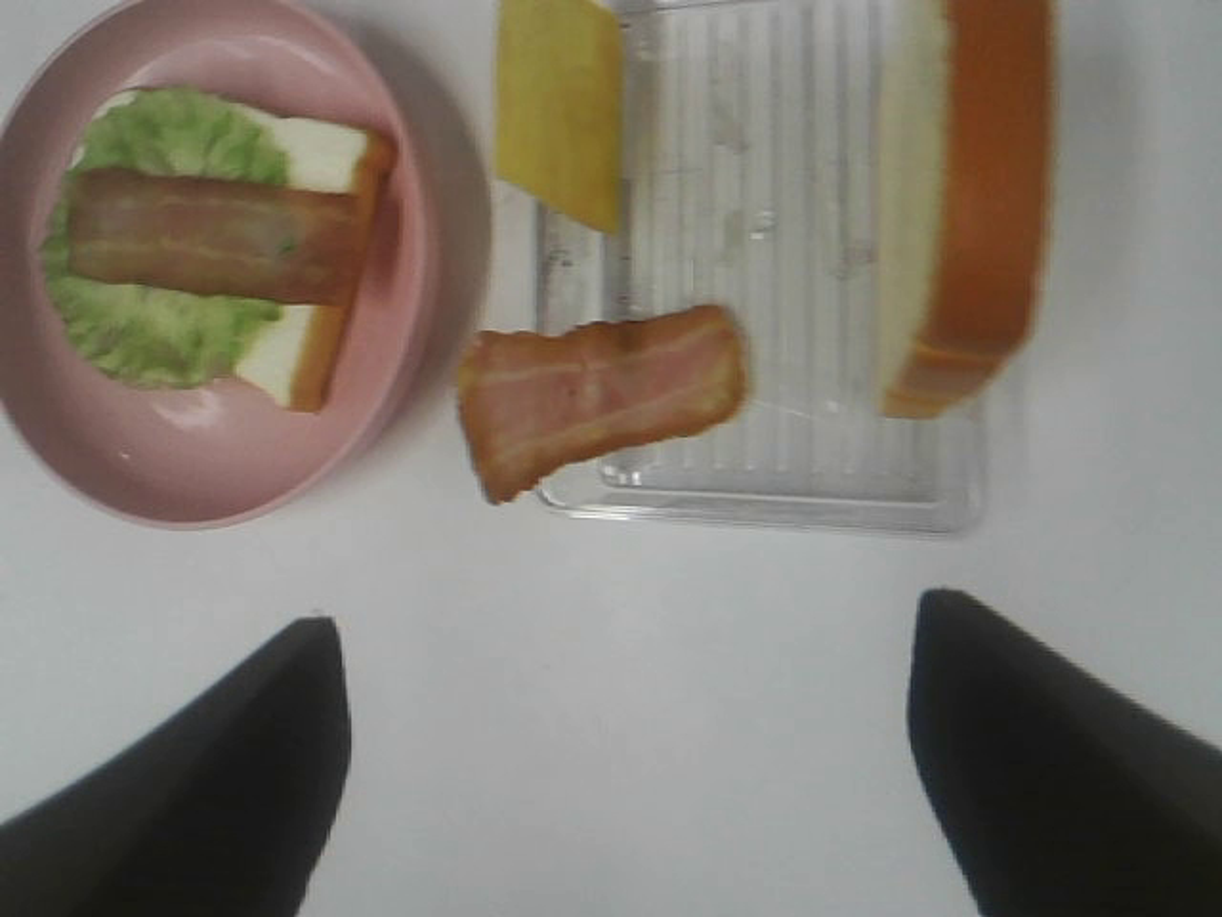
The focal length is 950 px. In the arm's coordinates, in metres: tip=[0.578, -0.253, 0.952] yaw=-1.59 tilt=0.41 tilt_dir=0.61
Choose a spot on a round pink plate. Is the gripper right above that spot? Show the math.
Round pink plate: at (205, 457)
Spot straight below the gripper: (751, 494)
Gap right in the image ≈ -0.217 m
Gap up in the image ≈ 0.008 m
Image right, in the arm's axes = (cos(yaw), sin(yaw)) = (cos(-1.59), sin(-1.59)) = (-0.019, -1.000)
Image up, in the arm's axes = (-sin(yaw), cos(yaw)) = (1.000, -0.019)
Move = gap right × image right + gap up × image up = -0.217 × (-0.019, -1.000) + 0.008 × (1.000, -0.019) = (0.012, 0.217) m
New position = tip + move = (0.578, -0.253) + (0.012, 0.217) = (0.590, -0.036) m
Distance to move = √(0.012² + 0.217²) = 0.217 m
Lined up (within 0.02 m)? 0.217 ≥ 0.02, so no
